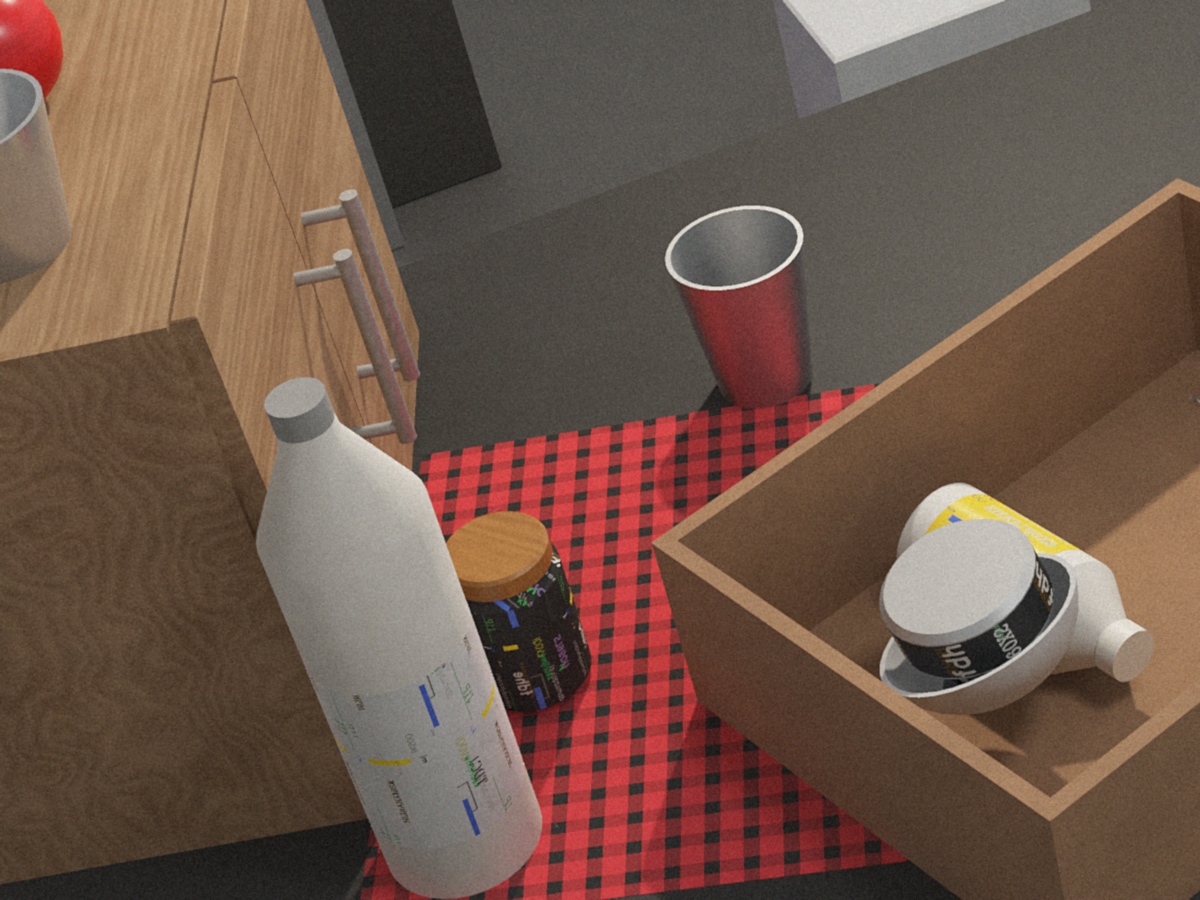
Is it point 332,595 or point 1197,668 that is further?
point 1197,668

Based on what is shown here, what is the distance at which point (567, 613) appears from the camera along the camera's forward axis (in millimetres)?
1495

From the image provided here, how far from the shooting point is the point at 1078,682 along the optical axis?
1.437 m

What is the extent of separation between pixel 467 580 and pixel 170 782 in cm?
19.7

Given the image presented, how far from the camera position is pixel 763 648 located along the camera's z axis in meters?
1.377

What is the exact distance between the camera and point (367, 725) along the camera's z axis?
1346mm

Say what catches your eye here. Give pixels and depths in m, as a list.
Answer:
- jar (521, 609): 1.467 m
- cup (752, 315): 1.627 m

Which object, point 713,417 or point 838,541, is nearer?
point 838,541

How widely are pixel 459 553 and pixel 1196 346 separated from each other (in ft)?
1.569

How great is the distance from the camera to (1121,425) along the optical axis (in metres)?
1.589

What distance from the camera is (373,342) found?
1517 millimetres

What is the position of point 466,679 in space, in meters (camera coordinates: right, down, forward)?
(-0.067, 0.116, 1.353)

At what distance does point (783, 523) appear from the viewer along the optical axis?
4.809 feet

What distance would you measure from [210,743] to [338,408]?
0.699 feet

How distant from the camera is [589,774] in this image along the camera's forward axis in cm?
147.3

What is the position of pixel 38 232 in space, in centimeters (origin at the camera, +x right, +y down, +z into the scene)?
(-27.9, -10.8, 132.9)

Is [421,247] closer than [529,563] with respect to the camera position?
No

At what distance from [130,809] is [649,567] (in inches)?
13.24
